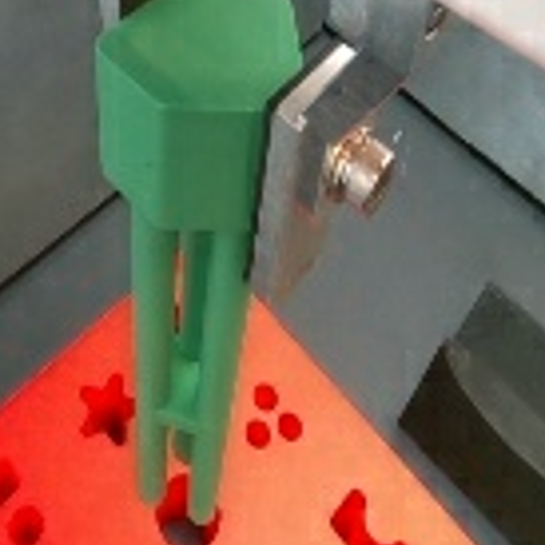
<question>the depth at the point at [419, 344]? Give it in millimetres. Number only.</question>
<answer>488</answer>
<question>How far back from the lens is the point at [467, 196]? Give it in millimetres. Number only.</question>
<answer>578</answer>
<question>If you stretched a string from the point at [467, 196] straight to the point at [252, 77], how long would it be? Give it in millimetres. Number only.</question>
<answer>484</answer>
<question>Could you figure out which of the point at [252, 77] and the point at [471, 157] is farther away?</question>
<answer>point at [471, 157]</answer>
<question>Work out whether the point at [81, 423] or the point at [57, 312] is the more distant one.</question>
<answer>point at [57, 312]</answer>
